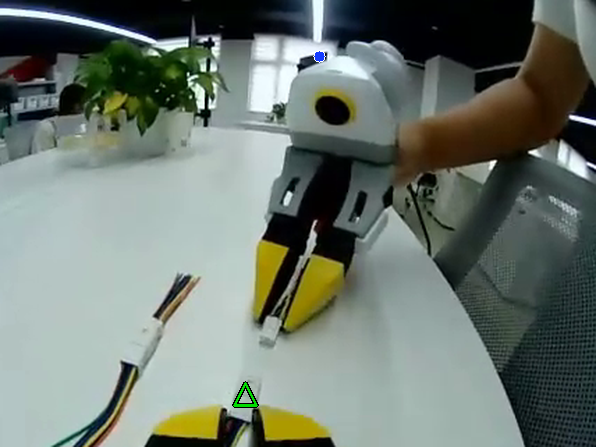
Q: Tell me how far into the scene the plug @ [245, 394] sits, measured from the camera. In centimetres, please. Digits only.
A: 11.9
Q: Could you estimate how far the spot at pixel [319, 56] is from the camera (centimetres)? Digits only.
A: 281.7
